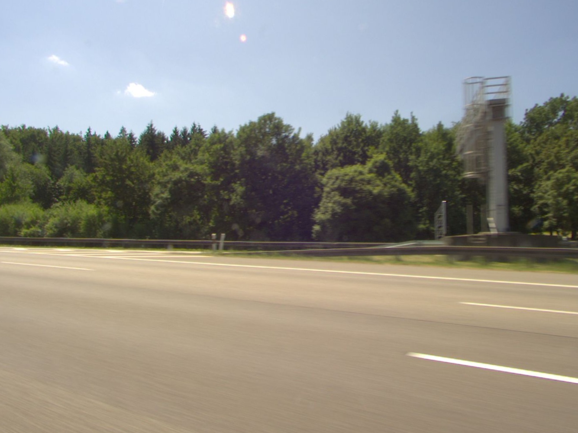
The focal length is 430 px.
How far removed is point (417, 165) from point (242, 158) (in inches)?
703

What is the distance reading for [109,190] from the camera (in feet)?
135

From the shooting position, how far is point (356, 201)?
32527mm

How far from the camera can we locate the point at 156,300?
844cm

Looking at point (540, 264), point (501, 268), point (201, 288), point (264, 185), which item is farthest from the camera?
point (264, 185)

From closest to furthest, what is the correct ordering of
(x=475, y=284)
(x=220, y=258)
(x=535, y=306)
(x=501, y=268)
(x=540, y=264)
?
(x=535, y=306), (x=475, y=284), (x=501, y=268), (x=540, y=264), (x=220, y=258)

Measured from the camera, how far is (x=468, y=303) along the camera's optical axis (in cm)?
798

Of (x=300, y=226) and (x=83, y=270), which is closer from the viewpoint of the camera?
(x=83, y=270)

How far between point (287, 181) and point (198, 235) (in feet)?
29.4

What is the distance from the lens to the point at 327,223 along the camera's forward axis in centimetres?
3269

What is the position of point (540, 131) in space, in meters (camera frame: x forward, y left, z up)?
(57.96, -34.89, 11.31)

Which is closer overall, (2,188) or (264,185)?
(264,185)

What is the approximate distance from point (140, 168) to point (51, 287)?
34.8 meters

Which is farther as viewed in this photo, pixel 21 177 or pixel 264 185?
pixel 21 177

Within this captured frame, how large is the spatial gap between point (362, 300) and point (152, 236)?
1376 inches

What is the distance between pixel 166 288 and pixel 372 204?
2459 centimetres

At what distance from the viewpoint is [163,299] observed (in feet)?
28.0

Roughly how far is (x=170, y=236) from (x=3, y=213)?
22.0 m

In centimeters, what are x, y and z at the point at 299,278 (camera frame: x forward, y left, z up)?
(1203, -31, -171)

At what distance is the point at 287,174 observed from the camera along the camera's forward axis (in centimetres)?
3647

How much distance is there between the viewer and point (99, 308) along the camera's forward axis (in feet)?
25.3

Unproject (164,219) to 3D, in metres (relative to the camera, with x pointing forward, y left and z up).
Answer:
(40.41, 11.71, -0.25)

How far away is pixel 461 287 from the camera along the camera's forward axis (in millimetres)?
10523
